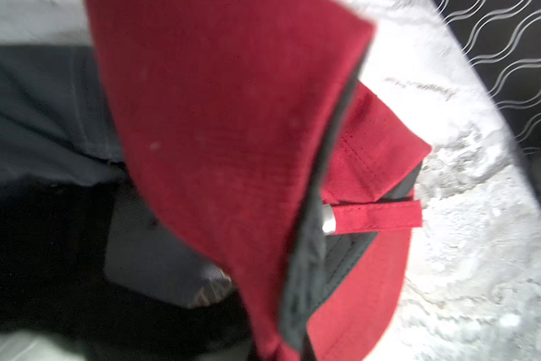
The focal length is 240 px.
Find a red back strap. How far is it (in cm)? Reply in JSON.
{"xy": [379, 214], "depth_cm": 14.8}
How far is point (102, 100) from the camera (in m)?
0.121
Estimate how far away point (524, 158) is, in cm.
34.3
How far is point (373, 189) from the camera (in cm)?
14.8
